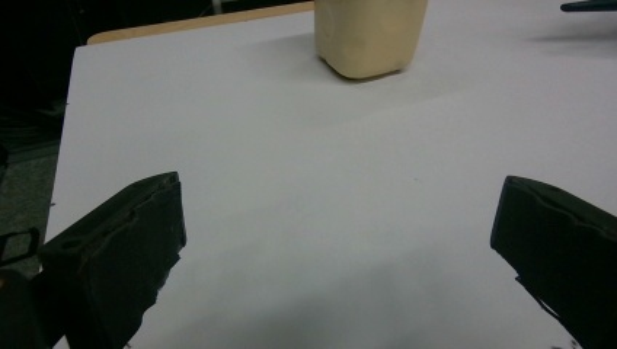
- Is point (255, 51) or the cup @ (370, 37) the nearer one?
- The cup @ (370, 37)
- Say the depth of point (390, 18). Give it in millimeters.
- 265 millimeters
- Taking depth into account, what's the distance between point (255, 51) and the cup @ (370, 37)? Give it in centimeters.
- 14.0 centimeters
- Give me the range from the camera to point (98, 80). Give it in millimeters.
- 307 millimeters
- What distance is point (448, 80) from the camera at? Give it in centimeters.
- 30.9 centimeters
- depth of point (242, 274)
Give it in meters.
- 0.169 meters
